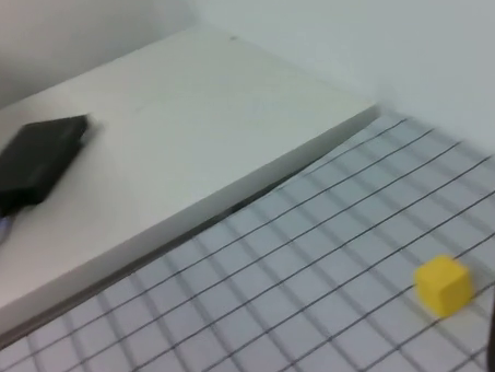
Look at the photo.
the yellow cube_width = 0.05 m
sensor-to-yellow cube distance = 0.59 m
